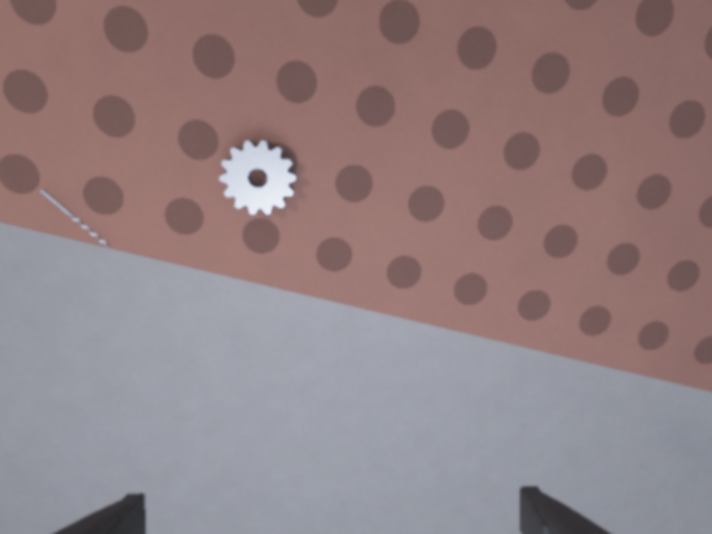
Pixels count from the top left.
Operator: In this picture, how far from the camera is the gear seen at [248, 186] (meters)?
Robot: about 0.332 meters
Operator: In this picture, how far from the camera is the surface at [394, 398] (meters)?
Robot: about 1.446 meters
Operator: In this picture, how far from the camera is the surface at [42, 43] (meters)?
Robot: about 0.312 meters
Operator: In this picture, how far from the camera is the surface at [191, 506] (meters)?
Robot: about 1.540 meters
